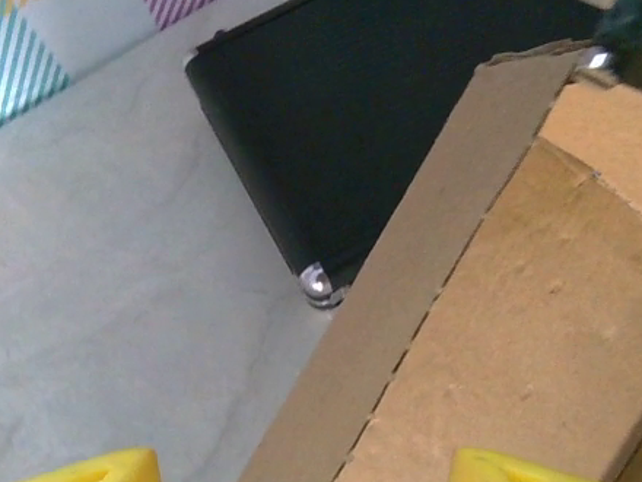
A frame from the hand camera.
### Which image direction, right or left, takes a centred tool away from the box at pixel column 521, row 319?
left

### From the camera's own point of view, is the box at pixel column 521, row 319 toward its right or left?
right

